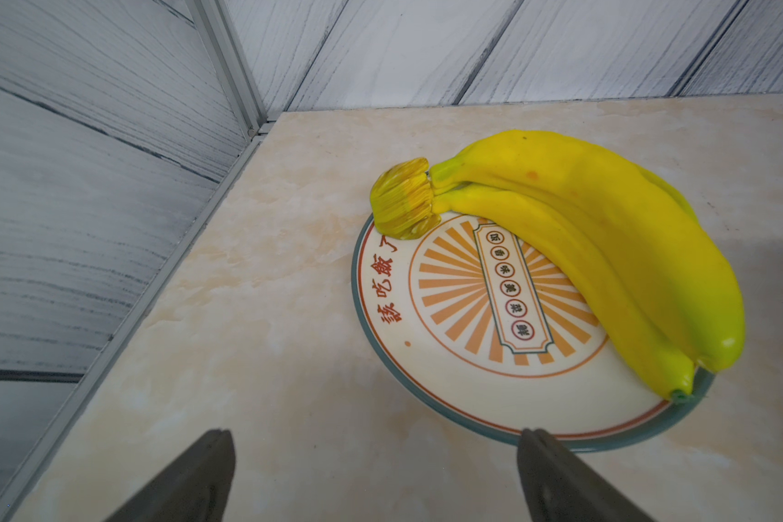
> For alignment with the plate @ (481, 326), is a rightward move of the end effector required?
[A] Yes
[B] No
A
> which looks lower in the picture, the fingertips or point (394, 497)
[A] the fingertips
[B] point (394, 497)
B
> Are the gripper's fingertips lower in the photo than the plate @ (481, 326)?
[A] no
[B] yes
B
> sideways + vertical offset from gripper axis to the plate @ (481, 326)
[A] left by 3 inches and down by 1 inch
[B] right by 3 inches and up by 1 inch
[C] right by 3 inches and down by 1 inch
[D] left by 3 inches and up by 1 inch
C
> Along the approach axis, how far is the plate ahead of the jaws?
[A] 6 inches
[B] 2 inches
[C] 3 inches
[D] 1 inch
C
